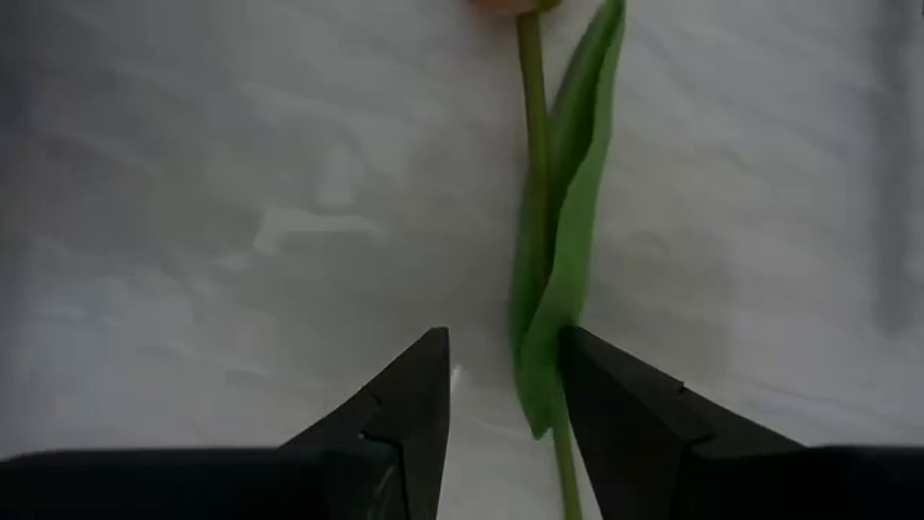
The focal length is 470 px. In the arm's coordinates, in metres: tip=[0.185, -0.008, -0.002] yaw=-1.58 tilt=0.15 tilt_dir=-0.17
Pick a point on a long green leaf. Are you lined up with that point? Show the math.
Long green leaf: at (568, 260)
Where the gripper would land: (504, 333)
Offset right in the image: about 0.015 m
Offset up in the image: about 0.019 m
Image right, in the arm's axes = (cos(yaw), sin(yaw)) = (cos(-1.58), sin(-1.58)) = (-0.009, -1.000)
Image up, in the arm's axes = (-sin(yaw), cos(yaw)) = (1.000, -0.009)
Move = offset right * image right + offset up * image up = 0.015 * (-0.009, -1.000) + 0.019 * (1.000, -0.009) = (0.019, -0.015) m
Goal = tip + move = (0.185, -0.008) + (0.019, -0.015) = (0.204, -0.023) m
Distance to move = sqrt(0.019^2 + (-0.015)^2) = 0.024 m
Lined up (within 0.02 m)? 0.024 >= 0.02, so no
